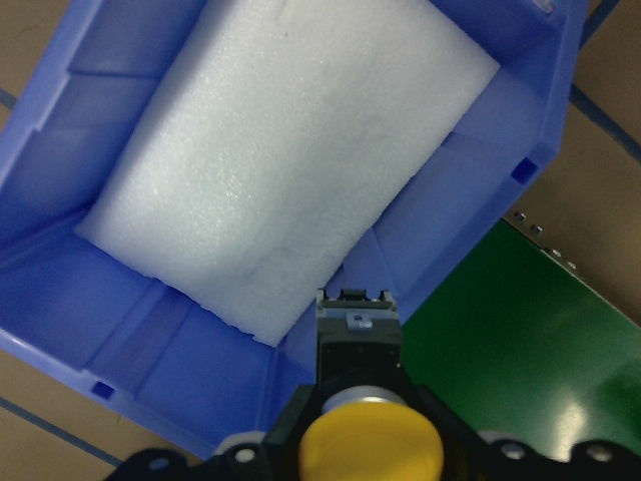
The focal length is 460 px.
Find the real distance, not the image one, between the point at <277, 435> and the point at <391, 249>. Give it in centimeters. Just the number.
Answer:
16.7
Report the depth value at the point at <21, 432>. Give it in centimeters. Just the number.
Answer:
41.3
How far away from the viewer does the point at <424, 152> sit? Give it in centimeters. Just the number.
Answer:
30.9
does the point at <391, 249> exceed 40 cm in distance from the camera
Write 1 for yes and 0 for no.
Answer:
0
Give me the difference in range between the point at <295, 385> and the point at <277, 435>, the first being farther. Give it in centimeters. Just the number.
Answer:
16.8
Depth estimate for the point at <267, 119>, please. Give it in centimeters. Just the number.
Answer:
29.9
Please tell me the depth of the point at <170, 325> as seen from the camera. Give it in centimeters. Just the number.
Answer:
30.8
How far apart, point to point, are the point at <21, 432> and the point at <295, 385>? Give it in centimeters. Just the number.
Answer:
29.4
